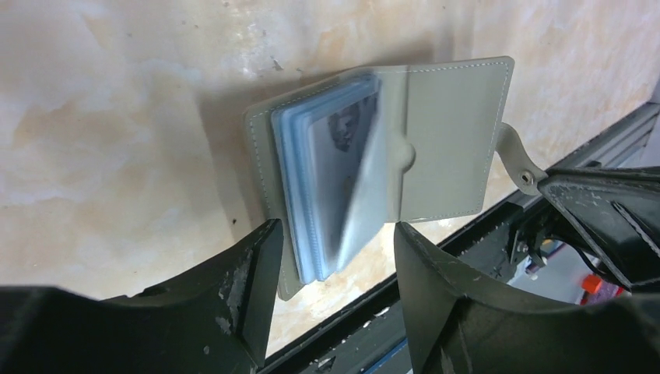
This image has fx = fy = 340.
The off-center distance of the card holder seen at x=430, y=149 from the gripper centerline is 5.4 centimeters right.
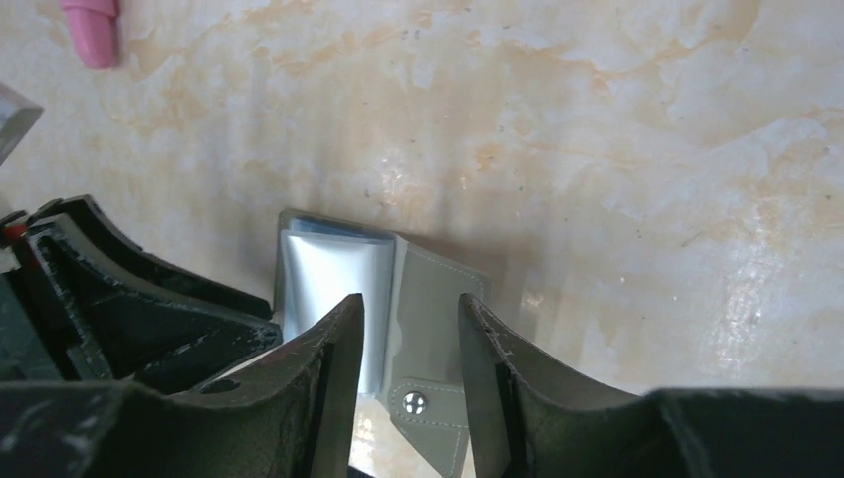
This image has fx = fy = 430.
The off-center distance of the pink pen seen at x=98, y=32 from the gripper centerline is 22.3 centimeters left.
